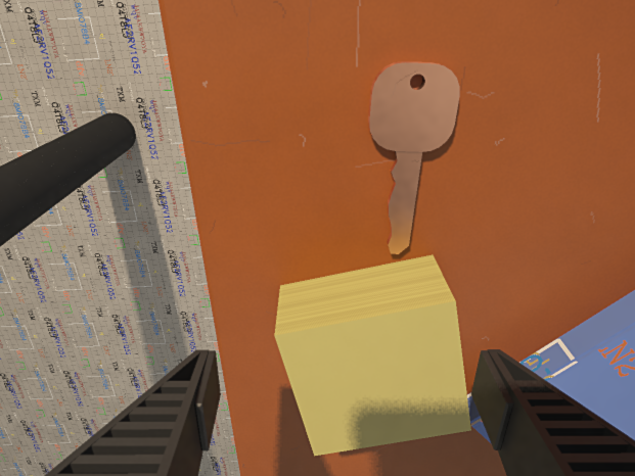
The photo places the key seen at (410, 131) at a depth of 12.8 cm.
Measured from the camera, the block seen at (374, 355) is 13.3 cm away.
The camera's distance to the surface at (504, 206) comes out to 14.2 cm.
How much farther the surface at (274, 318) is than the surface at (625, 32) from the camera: 3.8 cm.
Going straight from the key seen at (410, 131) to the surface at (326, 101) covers 2.4 cm.
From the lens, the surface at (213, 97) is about 12.7 cm away.
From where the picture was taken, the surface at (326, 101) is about 12.8 cm away.
